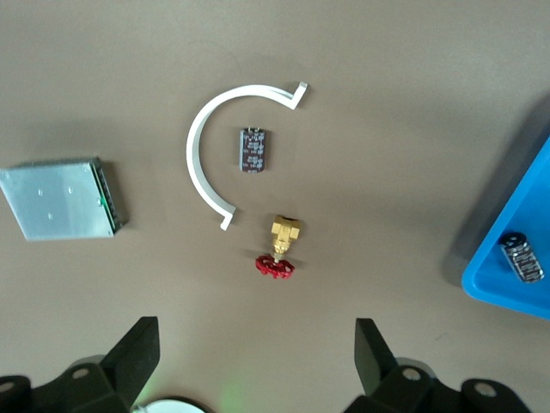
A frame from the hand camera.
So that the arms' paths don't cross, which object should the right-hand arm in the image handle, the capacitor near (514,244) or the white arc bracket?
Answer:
The capacitor.
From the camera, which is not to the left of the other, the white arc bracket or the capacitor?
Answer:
The capacitor.
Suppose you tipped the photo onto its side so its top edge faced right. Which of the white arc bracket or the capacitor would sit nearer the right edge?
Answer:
The white arc bracket.
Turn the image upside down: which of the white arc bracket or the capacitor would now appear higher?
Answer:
The capacitor.
